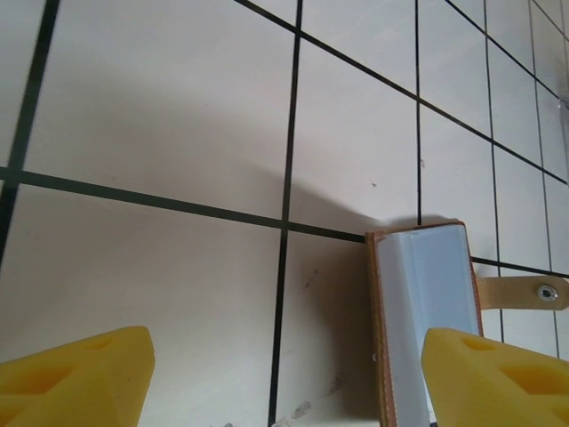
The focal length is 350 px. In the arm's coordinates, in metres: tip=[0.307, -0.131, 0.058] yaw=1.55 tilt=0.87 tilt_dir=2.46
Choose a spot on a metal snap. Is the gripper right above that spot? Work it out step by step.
Metal snap: at (549, 293)
Going straight down, the gripper lands at: (211, 325)
Gap right in the image ~ 0.204 m
Gap up in the image ~ 0.010 m
Image right, in the arm's axes = (cos(yaw), sin(yaw)) = (cos(1.55), sin(1.55)) = (0.021, 1.000)
Image up, in the arm's axes = (-sin(yaw), cos(yaw)) = (-1.000, 0.021)
Move = gap right * image right + gap up * image up = 0.204 * (0.021, 1.000) + 0.010 * (-1.000, 0.021) = (-0.006, 0.204) m
Goal = tip + move = (0.307, -0.131) + (-0.006, 0.204) = (0.301, 0.073) m
Length of the move = sqrt((-0.006)**2 + 0.204**2) = 0.204 m
Lined up (within 0.02 m)? 0.204 >= 0.02, so no
